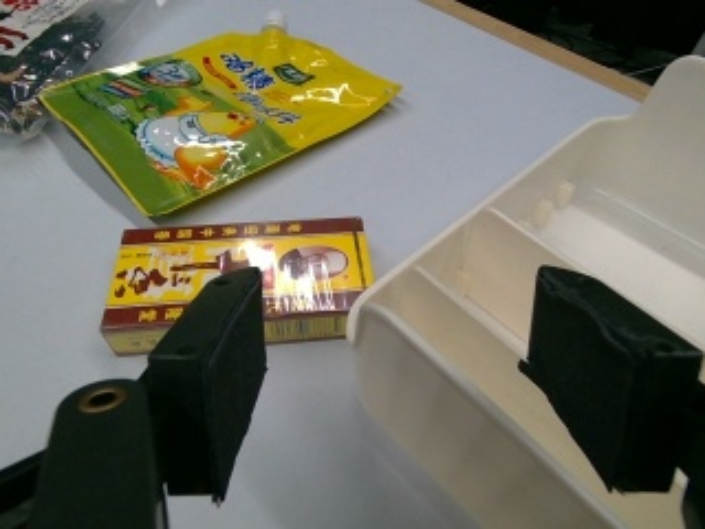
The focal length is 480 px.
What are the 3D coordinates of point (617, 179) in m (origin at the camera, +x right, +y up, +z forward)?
(0.161, 0.052, 0.288)

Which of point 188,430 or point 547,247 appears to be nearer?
point 188,430

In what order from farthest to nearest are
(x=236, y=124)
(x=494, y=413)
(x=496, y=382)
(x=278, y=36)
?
1. (x=278, y=36)
2. (x=236, y=124)
3. (x=496, y=382)
4. (x=494, y=413)

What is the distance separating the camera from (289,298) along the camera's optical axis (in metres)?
0.215

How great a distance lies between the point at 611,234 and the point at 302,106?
0.710ft

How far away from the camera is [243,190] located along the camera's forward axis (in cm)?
29.3

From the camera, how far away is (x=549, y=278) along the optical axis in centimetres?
9.2

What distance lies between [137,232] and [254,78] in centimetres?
17.4

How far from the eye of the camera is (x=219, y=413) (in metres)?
0.071

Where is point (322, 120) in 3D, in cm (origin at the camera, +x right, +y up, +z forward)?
(-2.0, 9.8, 32.7)

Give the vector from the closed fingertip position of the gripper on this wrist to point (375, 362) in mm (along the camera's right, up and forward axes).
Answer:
(-2, -26, 47)

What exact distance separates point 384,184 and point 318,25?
22.0 cm

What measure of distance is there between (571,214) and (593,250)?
1.05 inches

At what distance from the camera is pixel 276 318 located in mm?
210

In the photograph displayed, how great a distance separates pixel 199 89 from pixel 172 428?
30.6 centimetres

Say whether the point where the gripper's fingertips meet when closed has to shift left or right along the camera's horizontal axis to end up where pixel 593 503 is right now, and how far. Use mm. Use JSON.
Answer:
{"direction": "right", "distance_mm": 44}

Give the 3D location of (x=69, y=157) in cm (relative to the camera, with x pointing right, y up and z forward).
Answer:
(-17.9, 6.8, 30.3)

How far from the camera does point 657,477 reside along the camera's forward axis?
7.2cm

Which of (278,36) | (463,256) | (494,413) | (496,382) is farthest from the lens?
(278,36)

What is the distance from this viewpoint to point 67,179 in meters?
0.290

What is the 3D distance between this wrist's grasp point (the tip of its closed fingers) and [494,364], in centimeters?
8.3

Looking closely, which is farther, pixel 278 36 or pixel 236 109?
pixel 278 36

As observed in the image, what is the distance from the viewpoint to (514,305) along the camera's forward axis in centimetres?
22.3

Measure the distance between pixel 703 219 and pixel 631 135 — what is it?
0.061 meters

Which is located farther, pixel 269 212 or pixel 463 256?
pixel 269 212

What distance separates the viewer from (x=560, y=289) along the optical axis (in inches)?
3.46

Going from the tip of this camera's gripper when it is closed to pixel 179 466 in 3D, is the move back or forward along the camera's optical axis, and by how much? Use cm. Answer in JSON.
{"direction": "back", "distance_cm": 4.2}
